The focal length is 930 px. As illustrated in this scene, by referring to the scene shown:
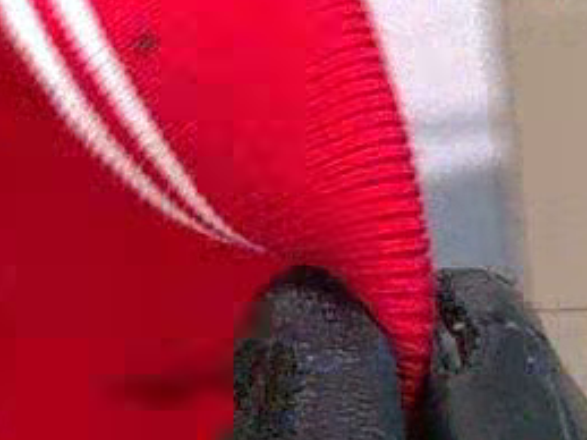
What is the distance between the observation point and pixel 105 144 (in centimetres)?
10.3

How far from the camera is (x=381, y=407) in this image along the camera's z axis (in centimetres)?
6.8

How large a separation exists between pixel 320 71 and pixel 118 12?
27mm

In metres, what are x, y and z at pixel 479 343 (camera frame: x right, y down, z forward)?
(0.015, 0.010, 0.073)

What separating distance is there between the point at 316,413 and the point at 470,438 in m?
0.011

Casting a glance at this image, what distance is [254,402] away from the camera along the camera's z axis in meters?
0.070

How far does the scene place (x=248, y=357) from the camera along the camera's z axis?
0.245ft

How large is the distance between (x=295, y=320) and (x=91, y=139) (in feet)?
0.137

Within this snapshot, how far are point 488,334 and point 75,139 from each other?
0.061m

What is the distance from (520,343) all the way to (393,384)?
0.011 m

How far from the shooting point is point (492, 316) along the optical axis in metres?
0.076

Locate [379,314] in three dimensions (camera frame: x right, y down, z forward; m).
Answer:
(0.007, 0.008, 0.076)

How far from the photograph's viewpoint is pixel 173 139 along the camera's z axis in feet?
0.310

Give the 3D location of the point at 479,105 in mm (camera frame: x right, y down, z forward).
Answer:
(58, -36, 287)

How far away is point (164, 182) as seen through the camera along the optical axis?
10.0cm

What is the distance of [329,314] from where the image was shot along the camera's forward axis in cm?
7.5

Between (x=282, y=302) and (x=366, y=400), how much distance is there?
1.3cm

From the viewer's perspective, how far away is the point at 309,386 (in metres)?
0.068
